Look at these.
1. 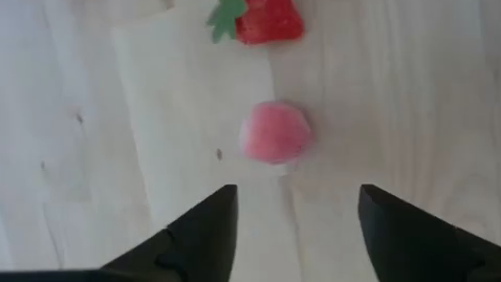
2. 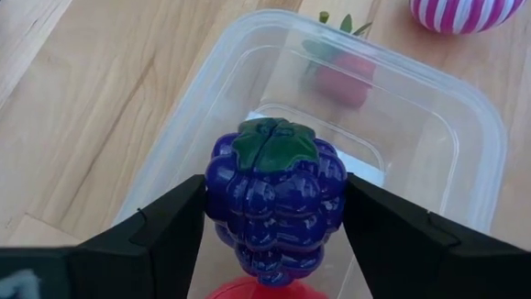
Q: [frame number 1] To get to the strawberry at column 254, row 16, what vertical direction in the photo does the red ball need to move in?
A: up
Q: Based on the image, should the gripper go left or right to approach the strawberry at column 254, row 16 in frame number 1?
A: left
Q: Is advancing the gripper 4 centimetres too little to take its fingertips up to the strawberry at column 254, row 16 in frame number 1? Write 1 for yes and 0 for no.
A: 1
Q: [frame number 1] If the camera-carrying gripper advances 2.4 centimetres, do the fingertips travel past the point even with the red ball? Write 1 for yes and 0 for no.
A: 0
